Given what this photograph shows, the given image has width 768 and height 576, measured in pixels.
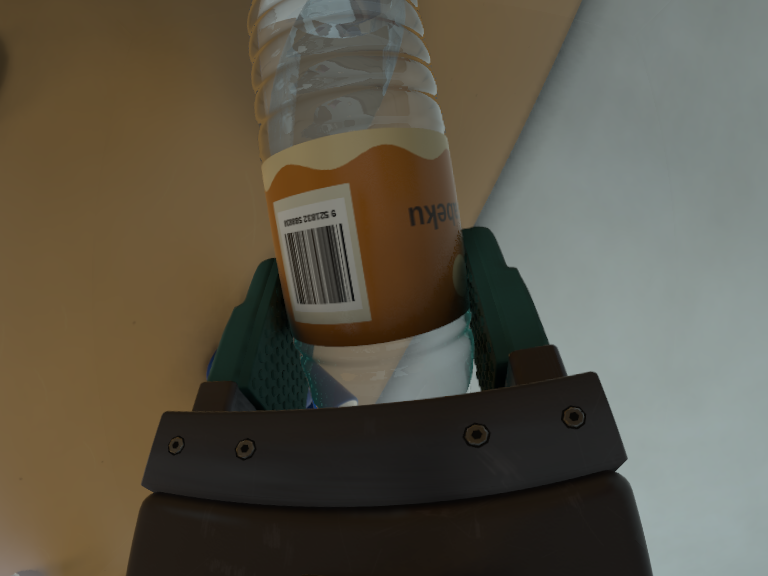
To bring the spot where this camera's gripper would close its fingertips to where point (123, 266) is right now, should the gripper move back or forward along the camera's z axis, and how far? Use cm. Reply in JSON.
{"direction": "forward", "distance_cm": 2.4}

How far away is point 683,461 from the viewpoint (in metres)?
0.440

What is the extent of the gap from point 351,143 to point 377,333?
0.152ft

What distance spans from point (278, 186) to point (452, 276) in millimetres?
52

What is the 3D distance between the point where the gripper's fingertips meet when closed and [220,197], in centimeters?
11.2

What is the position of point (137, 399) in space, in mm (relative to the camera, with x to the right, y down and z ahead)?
(-171, 77, 211)

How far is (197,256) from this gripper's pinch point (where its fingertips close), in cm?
12.4

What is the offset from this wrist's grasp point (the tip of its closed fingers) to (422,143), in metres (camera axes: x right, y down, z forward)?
(0.011, -0.035, -0.042)

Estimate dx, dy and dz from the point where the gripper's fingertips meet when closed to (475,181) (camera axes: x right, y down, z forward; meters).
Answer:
(0.123, -0.140, 0.338)

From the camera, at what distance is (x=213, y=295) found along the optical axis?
0.223 m

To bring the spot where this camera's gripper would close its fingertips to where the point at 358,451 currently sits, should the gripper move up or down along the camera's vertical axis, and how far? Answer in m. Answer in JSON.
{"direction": "down", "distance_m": 0.030}

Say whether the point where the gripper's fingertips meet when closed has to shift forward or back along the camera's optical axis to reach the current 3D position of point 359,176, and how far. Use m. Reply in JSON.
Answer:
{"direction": "back", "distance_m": 0.047}

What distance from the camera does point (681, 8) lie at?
302mm

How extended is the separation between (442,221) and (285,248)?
0.042 metres

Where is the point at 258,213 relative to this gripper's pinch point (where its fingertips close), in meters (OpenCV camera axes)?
(-0.075, -0.044, 0.083)

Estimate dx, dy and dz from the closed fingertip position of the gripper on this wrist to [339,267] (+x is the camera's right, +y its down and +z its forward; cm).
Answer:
(-0.9, -0.4, -4.3)

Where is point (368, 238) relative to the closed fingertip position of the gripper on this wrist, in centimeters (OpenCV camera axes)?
(-0.2, -1.0, -4.4)

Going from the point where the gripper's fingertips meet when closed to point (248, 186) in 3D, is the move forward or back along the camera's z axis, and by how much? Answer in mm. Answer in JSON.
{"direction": "forward", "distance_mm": 64}

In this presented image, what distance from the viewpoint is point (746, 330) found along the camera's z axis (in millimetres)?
359

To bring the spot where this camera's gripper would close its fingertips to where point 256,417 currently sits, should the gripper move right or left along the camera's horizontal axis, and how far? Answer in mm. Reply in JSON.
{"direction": "left", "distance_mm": 24}
